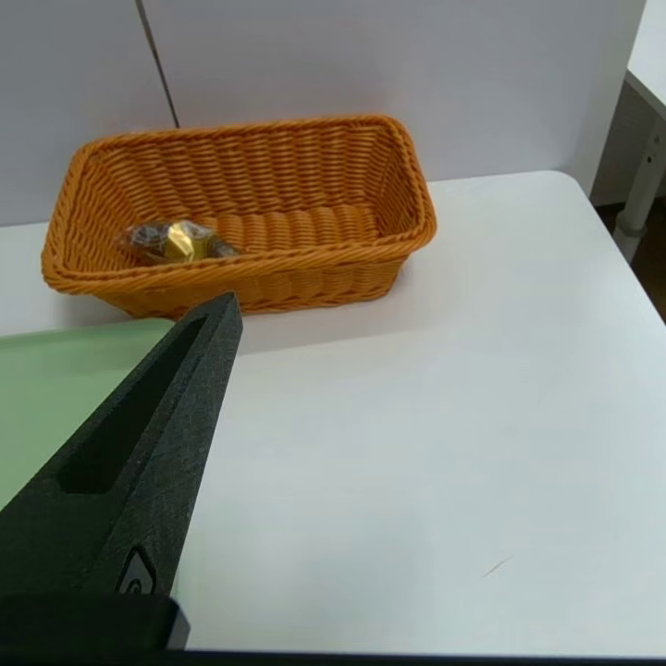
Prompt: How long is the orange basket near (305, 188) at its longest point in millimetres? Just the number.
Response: 294

